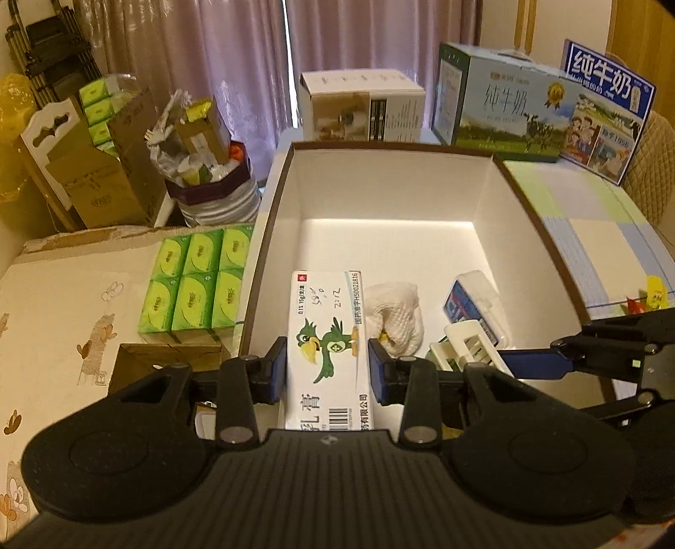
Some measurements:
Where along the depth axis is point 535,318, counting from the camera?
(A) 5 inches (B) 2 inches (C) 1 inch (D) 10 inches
D
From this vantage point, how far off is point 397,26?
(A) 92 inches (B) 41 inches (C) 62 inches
B
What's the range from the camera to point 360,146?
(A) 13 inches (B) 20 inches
A
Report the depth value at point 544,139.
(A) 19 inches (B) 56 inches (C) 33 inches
A
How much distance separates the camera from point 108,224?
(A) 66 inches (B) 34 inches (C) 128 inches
B
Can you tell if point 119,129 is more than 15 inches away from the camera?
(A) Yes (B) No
A
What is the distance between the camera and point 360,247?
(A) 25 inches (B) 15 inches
B
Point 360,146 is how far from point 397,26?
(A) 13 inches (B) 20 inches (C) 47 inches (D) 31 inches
C
